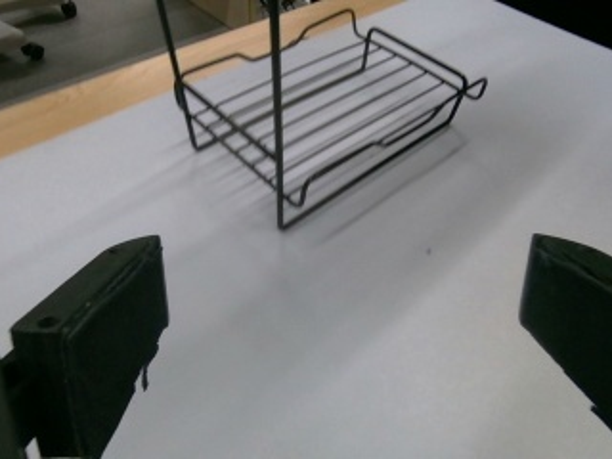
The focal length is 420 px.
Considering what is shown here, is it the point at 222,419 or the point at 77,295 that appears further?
the point at 222,419

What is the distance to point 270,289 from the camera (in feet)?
0.830

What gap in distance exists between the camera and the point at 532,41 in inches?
18.79

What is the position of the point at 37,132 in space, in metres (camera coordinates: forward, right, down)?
(0.360, -0.237, -0.085)

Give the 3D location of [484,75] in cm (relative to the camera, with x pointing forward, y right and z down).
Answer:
(42.4, 18.2, -15.7)

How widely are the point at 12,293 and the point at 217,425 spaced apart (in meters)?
0.148

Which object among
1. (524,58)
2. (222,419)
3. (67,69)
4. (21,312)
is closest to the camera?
(222,419)

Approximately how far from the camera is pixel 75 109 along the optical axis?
0.382m

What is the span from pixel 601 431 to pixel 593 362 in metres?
0.187

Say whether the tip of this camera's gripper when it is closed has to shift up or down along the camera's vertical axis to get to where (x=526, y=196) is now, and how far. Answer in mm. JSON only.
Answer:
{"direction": "up", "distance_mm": 33}

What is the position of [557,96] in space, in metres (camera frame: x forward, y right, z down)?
(0.407, 0.246, -0.130)

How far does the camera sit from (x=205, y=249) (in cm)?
26.9

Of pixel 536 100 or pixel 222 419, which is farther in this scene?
pixel 536 100

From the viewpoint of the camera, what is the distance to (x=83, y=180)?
0.985 feet

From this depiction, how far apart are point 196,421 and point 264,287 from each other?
0.083 metres

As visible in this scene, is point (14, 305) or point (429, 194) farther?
point (429, 194)

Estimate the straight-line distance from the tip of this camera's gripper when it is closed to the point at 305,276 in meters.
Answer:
0.149

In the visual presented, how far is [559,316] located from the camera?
0.269 ft

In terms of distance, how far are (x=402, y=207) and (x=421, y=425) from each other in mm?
148

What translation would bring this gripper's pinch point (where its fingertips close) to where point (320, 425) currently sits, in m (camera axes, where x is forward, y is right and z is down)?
(0.093, -0.001, 0.090)

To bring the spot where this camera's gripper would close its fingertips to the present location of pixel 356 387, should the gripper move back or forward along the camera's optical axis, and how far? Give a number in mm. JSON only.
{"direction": "forward", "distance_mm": 106}

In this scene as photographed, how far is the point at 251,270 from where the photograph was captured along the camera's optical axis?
10.27 inches

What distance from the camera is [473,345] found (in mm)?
238

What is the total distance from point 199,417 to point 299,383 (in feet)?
0.173

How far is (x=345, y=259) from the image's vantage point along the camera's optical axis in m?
0.271

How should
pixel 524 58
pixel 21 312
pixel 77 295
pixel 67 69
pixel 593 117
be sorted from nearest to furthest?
pixel 77 295, pixel 21 312, pixel 593 117, pixel 524 58, pixel 67 69

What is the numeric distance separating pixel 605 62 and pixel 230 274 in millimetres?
473
